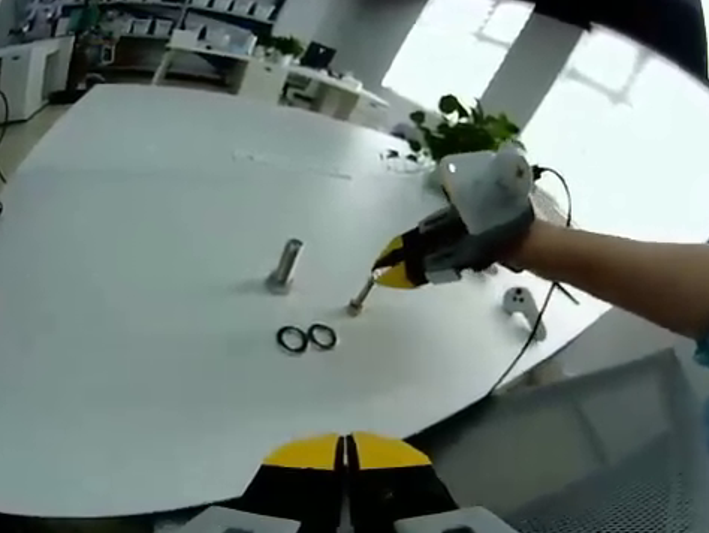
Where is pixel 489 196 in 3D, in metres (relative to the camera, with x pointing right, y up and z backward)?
(0.108, 0.057, -0.234)

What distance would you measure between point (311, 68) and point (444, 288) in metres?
3.651

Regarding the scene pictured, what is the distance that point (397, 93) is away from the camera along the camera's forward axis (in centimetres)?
373.0

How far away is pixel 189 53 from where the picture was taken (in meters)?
3.787

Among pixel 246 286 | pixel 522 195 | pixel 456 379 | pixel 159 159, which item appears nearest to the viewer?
pixel 522 195

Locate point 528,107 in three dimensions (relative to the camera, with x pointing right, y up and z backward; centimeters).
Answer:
(154.1, 143.5, -223.8)

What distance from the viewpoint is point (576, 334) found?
73.5cm

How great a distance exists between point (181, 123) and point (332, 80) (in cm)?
289.4

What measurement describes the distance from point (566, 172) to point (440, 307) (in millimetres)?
2379

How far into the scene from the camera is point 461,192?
24.4 centimetres

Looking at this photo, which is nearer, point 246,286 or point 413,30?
point 246,286

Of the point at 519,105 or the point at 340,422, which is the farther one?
the point at 519,105

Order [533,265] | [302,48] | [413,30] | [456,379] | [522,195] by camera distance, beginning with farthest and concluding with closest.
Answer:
[413,30]
[302,48]
[456,379]
[533,265]
[522,195]

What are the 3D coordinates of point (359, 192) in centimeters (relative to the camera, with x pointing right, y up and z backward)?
(1.3, 16.9, -70.8)

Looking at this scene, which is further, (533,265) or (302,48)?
(302,48)

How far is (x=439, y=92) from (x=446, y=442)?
3.775 meters

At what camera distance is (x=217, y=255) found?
36.7 centimetres

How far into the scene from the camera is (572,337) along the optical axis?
2.306 feet

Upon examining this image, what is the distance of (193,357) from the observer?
0.255m

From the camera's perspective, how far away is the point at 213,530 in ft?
0.149

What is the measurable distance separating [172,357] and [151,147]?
0.463 metres

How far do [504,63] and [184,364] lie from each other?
336.4 centimetres

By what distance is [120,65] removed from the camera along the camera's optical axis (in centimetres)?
303.3
